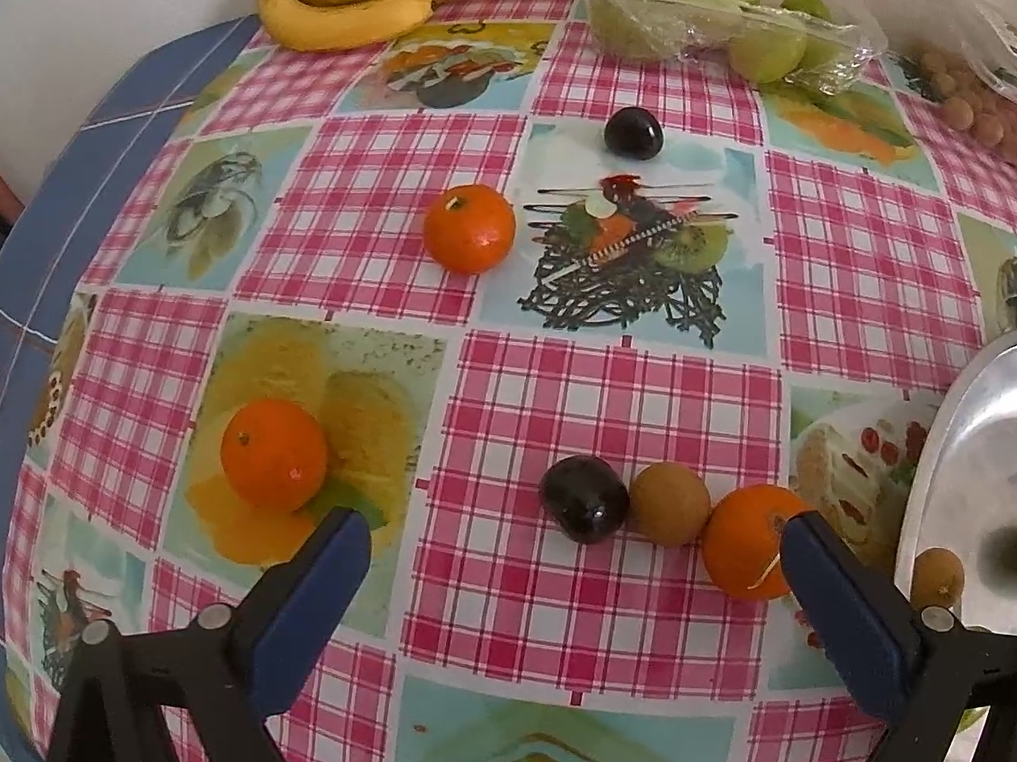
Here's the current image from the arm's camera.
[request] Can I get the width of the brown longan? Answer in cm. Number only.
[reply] 2.6
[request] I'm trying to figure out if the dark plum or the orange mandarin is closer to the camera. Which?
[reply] orange mandarin
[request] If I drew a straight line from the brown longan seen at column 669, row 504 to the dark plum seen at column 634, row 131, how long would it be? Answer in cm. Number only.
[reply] 16.2
